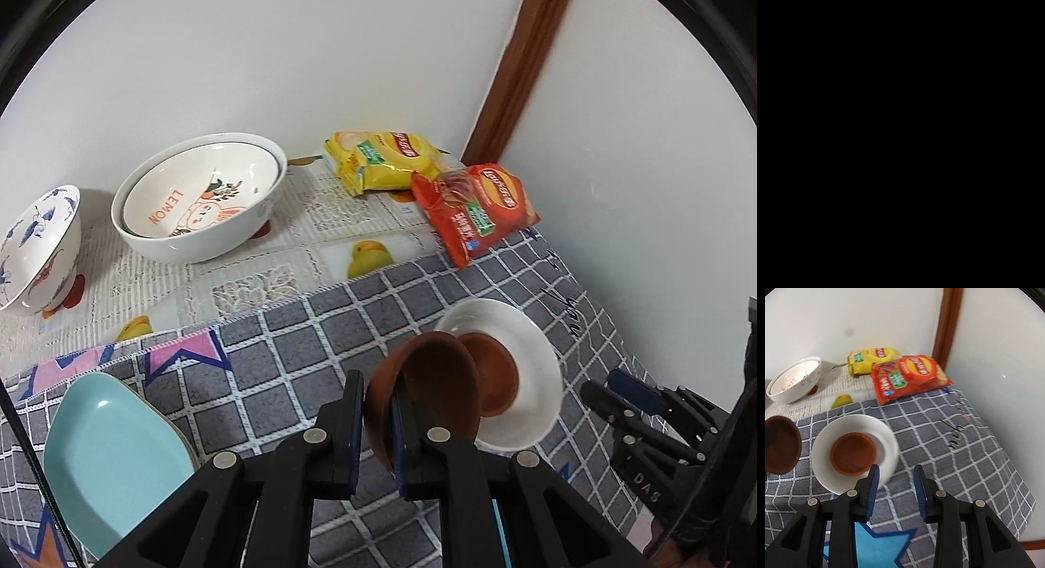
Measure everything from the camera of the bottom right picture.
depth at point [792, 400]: 25.4 cm
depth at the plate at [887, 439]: 18.9 cm
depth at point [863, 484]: 8.2 cm
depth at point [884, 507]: 17.2 cm
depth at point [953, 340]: 42.4 cm
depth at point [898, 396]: 28.4 cm
